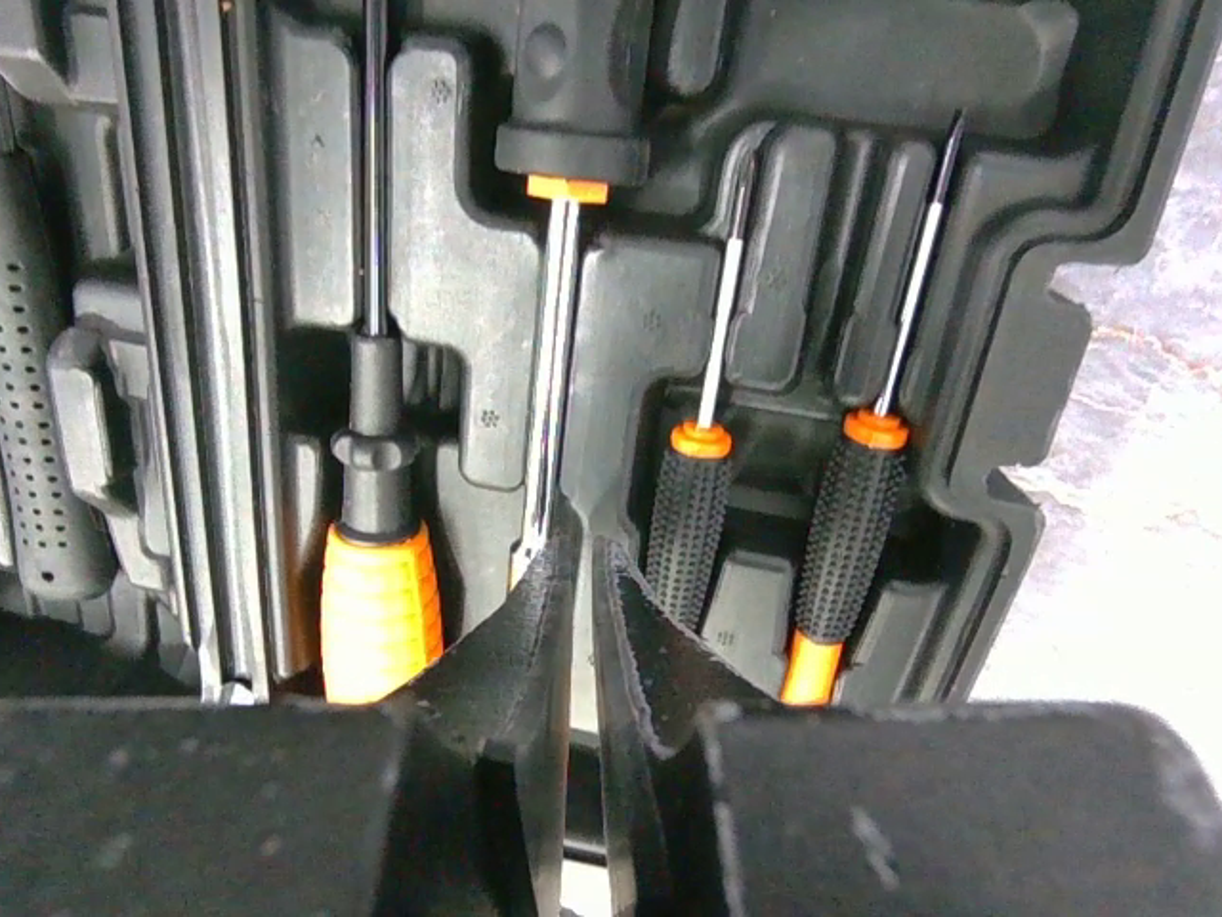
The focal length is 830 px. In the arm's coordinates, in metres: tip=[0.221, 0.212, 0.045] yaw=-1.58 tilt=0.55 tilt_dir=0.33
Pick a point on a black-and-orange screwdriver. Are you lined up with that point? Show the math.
Black-and-orange screwdriver: pixel (692, 482)
Where the gripper would land: (597, 525)
Error right in the picture ≈ 0.018 m
Error up in the picture ≈ 0.012 m
Picture right, in the arm's axes = (cos(yaw), sin(yaw)) = (cos(-1.58), sin(-1.58)) = (-0.009, -1.000)
Picture up, in the arm's axes = (-sin(yaw), cos(yaw)) = (1.000, -0.009)
Move = error right · picture right + error up · picture up = 0.018 · (-0.009, -1.000) + 0.012 · (1.000, -0.009) = (0.012, -0.018) m
New position = tip + move = (0.221, 0.212) + (0.012, -0.018) = (0.233, 0.194) m
Distance to move = √(0.012² + (-0.018)²) = 0.022 m
Lined up (within 0.02 m)? 0.022 ≥ 0.02, so no
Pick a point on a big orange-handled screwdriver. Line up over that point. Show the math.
Big orange-handled screwdriver: pixel (860, 486)
Where the gripper would land: (597, 525)
Error right in the picture ≈ 0.048 m
Error up in the picture ≈ 0.013 m
Picture right, in the arm's axes = (cos(yaw), sin(yaw)) = (cos(-1.58), sin(-1.58)) = (-0.009, -1.000)
Picture up, in the arm's axes = (-sin(yaw), cos(yaw)) = (1.000, -0.009)
Move = error right · picture right + error up · picture up = 0.048 · (-0.009, -1.000) + 0.013 · (1.000, -0.009) = (0.013, -0.048) m
New position = tip + move = (0.221, 0.212) + (0.013, -0.048) = (0.234, 0.164) m
Distance to move = √(0.013² + (-0.048)²) = 0.050 m
Lined up already (within 0.02 m)? 0.050 ≥ 0.02, so no
